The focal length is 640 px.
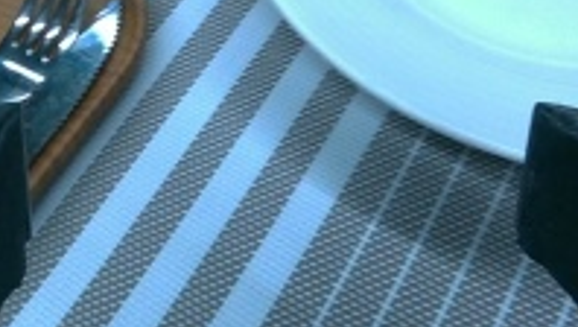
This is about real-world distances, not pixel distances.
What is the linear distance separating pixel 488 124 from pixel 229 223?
0.238 ft

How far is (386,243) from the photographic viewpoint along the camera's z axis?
0.177m

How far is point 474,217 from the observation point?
0.180 m

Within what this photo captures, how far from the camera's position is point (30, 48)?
0.194m

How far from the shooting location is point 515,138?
154mm

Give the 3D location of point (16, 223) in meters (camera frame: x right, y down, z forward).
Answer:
(-0.039, 0.009, 0.089)

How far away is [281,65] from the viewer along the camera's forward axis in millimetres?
200

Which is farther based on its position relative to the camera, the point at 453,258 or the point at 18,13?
the point at 18,13

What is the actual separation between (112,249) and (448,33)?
0.112 metres

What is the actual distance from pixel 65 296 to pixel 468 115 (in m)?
0.114

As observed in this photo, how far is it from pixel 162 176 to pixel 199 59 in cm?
4.1

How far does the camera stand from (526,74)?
17.2cm

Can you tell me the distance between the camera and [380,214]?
0.180 m

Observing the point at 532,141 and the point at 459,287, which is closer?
the point at 532,141

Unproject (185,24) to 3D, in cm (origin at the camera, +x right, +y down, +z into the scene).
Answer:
(-3.5, -4.6, 20.6)

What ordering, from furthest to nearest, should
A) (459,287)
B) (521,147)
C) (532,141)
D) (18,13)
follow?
1. (18,13)
2. (459,287)
3. (521,147)
4. (532,141)

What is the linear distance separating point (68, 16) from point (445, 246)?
13.3 centimetres

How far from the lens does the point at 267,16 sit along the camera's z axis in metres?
0.207

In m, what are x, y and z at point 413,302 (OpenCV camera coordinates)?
(0.031, 0.035, 0.171)

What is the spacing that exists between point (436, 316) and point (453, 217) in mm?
27

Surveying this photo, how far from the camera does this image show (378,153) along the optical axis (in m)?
0.187

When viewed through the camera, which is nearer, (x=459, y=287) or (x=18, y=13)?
(x=459, y=287)

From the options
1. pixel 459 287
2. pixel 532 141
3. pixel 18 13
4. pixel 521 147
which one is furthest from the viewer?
pixel 18 13
